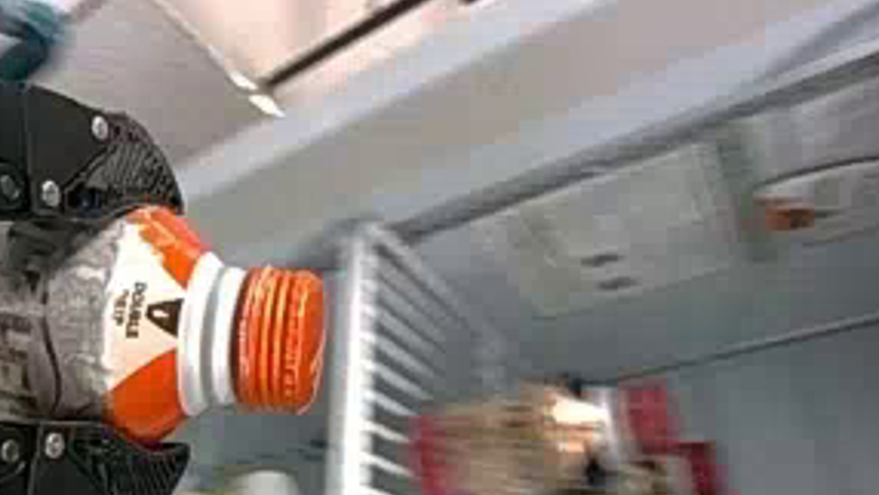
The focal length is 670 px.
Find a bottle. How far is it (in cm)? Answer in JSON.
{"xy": [115, 330], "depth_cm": 14.8}
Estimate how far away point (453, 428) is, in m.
0.339
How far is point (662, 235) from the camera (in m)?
0.419
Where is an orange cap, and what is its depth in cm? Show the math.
Location: (281, 305)
Edges: (273, 410), (286, 272)
Apparent size = sqrt((286 - 273)**2 + (410 - 272)**2) = 139 px
True size ~ 3.6 cm
Depth = focal length * true size / apparent size = 670 * 3.6 / 139 = 17.4 cm
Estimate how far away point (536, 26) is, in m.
0.290
